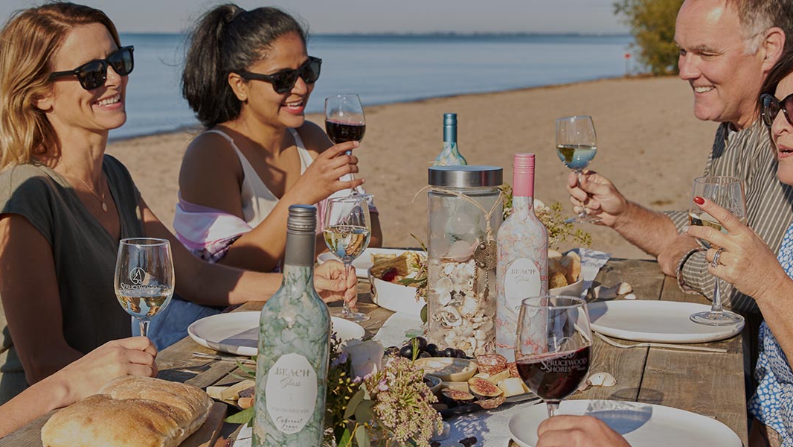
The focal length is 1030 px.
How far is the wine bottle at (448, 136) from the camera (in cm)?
371.5
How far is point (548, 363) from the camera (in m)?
1.918
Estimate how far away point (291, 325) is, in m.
1.624
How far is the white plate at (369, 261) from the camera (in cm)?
379.1
